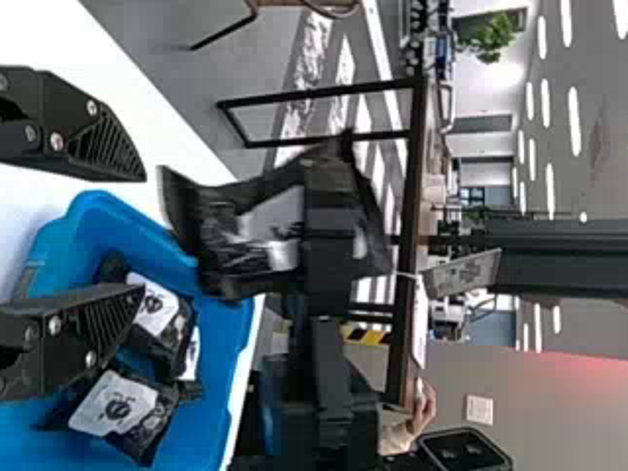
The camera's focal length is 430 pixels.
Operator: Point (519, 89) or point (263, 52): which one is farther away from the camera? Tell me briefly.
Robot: Point (519, 89) sits farther back.
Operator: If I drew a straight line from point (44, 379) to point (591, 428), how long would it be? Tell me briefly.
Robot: I'd say 2.47m.
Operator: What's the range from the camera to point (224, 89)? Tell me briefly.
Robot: It's 2.04m away.
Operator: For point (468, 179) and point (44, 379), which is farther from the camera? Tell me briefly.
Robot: Point (468, 179), by depth.
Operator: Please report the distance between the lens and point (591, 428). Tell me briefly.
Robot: 2.02m.
